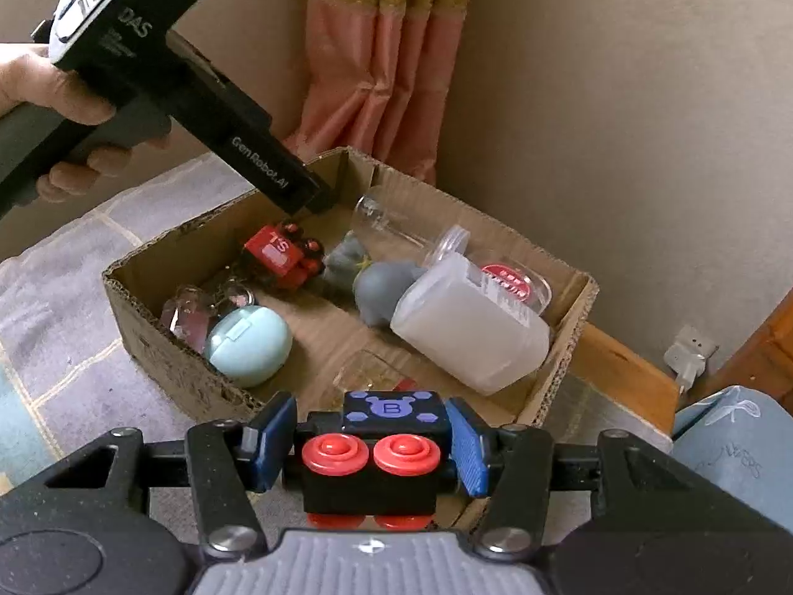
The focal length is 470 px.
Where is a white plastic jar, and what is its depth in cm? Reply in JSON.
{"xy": [457, 315], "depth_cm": 26.8}
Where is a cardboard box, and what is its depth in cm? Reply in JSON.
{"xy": [194, 250], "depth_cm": 30.5}
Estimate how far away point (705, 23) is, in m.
0.49
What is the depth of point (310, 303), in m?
0.34
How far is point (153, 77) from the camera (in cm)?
15.4
